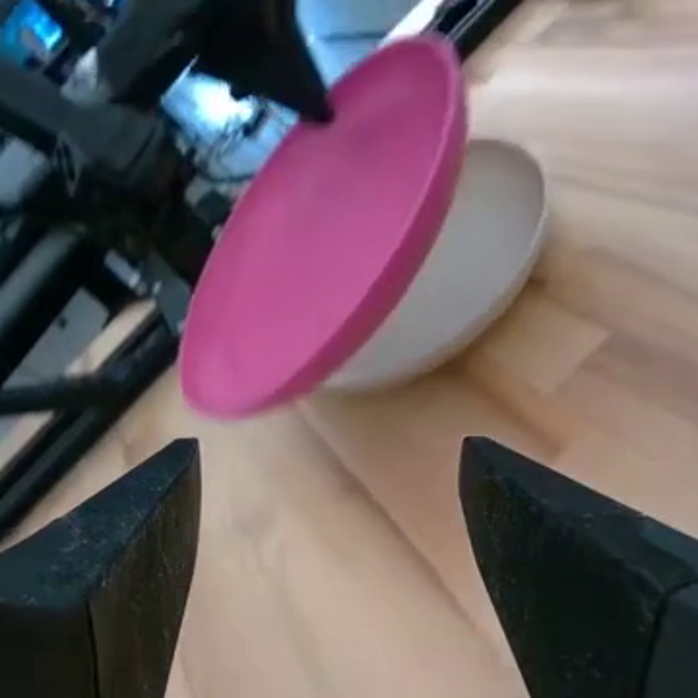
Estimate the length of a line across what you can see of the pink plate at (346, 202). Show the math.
True size ≈ 18.7 cm
Edge pixels: (210, 413), (452, 50)
Size in pixels = √((452 - 210)² + (413 - 50)²) = 436 px
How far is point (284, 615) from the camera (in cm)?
30.9
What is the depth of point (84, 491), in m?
0.516
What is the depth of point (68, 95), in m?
0.472
